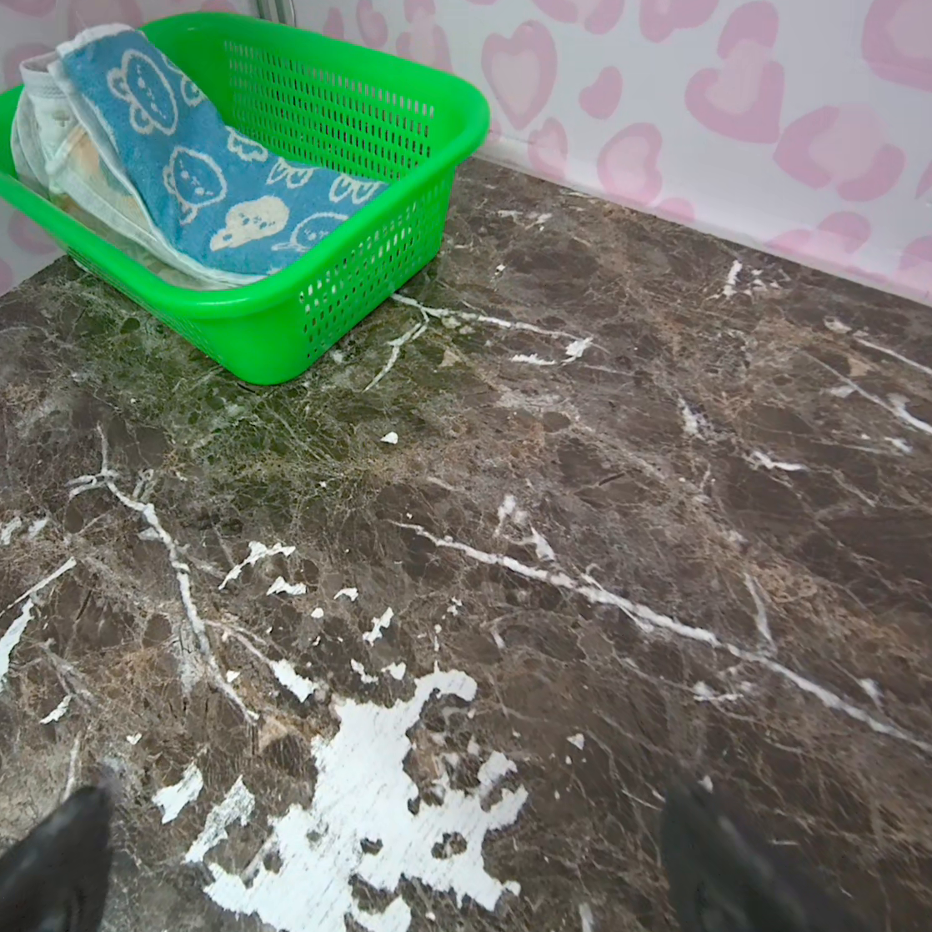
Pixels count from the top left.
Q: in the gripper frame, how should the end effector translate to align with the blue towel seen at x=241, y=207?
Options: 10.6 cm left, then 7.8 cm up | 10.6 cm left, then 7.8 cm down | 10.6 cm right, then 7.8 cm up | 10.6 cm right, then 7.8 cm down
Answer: 10.6 cm left, then 7.8 cm up
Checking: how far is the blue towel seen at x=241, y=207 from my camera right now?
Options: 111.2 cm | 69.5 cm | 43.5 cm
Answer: 43.5 cm
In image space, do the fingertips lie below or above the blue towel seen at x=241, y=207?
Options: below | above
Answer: below
